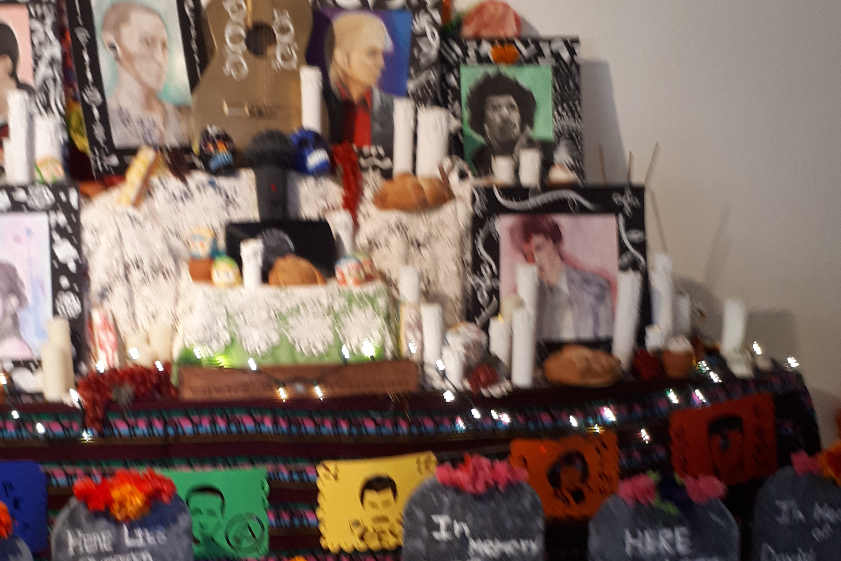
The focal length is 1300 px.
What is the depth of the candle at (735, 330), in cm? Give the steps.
Edges: (730, 297), (725, 356)
Real span ≈ 15.3 cm
Apparent span = √((730 - 725)² + (356 - 297)²) = 59 px
Distance = focal length · real span / apparent span = 1300 · 15.3 / 59 = 337.1 cm
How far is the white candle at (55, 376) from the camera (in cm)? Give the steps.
Edges: (55, 346), (59, 401)
Real span ≈ 13.2 cm
Apparent span = √((59 - 55)² + (401 - 346)²) = 55 px
Distance = focal length · real span / apparent span = 1300 · 13.2 / 55 = 312.0 cm
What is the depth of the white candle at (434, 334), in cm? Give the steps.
Edges: (432, 302), (434, 366)
Real span ≈ 16.5 cm
Apparent span = √((434 - 432)² + (366 - 302)²) = 64 px
Distance = focal length · real span / apparent span = 1300 · 16.5 / 64 = 335.2 cm
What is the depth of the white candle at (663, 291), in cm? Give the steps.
Edges: (661, 252), (661, 342)
Real span ≈ 20.4 cm
Apparent span = 342 - 252 = 90 px
Distance = focal length · real span / apparent span = 1300 · 20.4 / 90 = 294.7 cm
